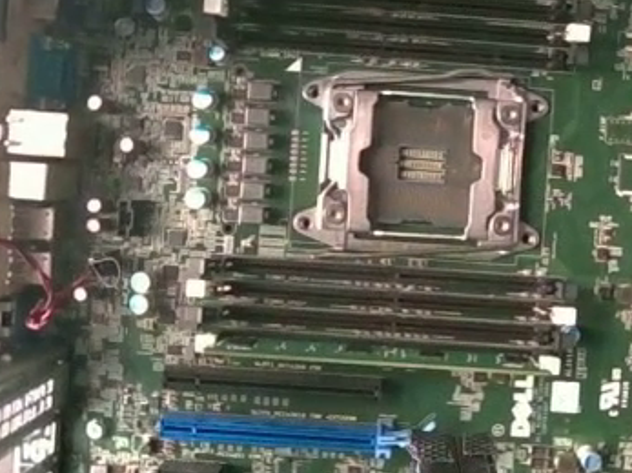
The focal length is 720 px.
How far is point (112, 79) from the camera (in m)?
0.30
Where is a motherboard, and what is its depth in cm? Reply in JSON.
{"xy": [381, 170], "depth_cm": 30.3}
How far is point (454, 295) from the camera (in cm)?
30.4
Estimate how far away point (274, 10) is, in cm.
30.3
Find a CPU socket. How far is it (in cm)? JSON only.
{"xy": [417, 150], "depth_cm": 30.4}
